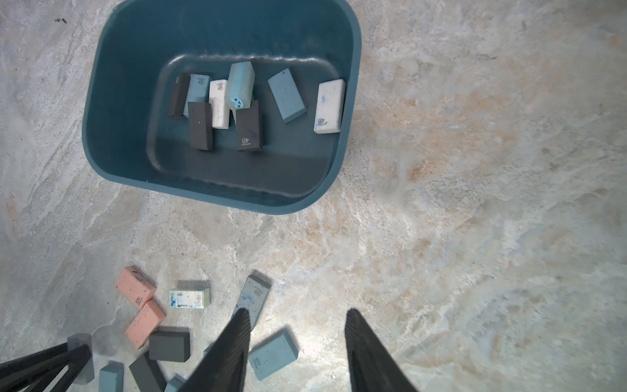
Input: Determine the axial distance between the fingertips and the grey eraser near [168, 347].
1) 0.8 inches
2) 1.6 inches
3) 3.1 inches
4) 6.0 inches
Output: 3) 3.1 inches
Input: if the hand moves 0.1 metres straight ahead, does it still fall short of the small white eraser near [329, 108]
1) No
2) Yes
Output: 2) Yes
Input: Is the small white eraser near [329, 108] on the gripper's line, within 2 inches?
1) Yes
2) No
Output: 2) No
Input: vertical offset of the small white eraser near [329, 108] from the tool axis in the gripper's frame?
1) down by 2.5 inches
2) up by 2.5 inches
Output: 2) up by 2.5 inches
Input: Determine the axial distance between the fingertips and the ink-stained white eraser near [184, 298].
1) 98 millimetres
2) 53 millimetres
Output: 1) 98 millimetres
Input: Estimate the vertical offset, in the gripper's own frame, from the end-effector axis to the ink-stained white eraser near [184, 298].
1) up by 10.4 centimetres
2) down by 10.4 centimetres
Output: 2) down by 10.4 centimetres
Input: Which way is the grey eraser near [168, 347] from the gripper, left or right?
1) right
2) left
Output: 2) left
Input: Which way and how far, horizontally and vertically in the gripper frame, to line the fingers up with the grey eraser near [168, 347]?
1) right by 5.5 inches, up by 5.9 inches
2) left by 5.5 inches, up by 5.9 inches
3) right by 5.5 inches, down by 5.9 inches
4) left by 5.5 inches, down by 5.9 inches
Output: 4) left by 5.5 inches, down by 5.9 inches
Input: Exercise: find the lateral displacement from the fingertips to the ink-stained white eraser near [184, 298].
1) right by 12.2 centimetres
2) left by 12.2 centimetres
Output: 2) left by 12.2 centimetres
